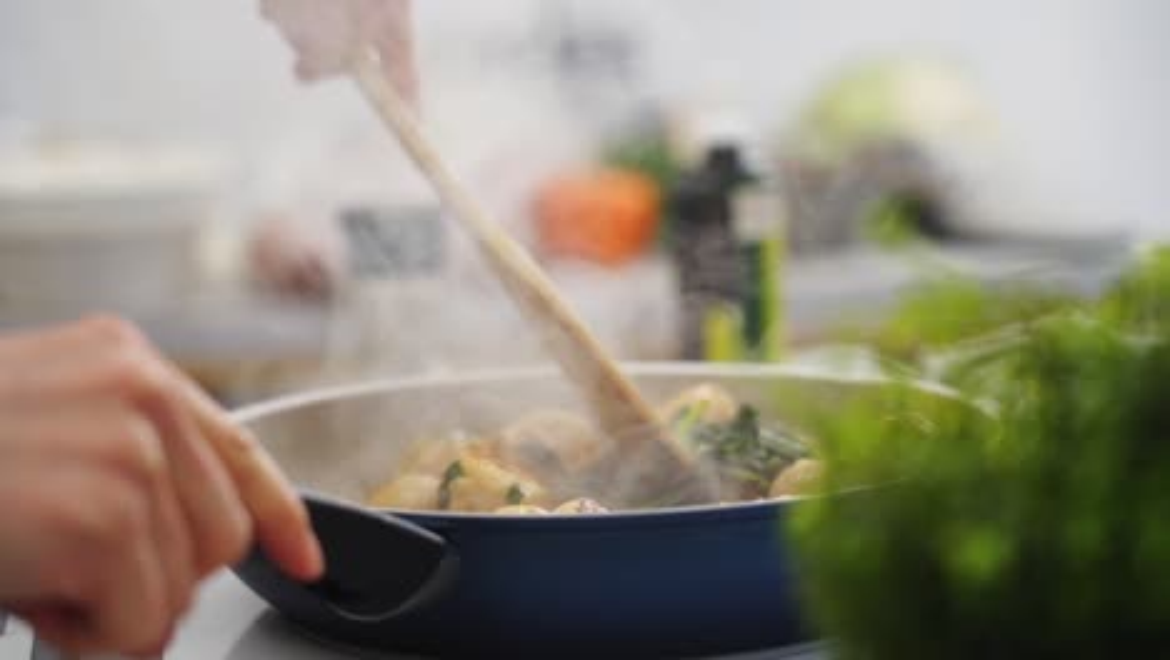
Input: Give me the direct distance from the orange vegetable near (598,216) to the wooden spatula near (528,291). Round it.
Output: 1.0 m
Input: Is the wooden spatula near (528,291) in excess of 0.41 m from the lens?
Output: yes
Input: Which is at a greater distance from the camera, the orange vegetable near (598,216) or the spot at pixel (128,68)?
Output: the spot at pixel (128,68)
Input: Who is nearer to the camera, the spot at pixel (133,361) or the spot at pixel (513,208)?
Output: the spot at pixel (133,361)
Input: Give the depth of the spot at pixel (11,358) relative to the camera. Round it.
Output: 0.7 m
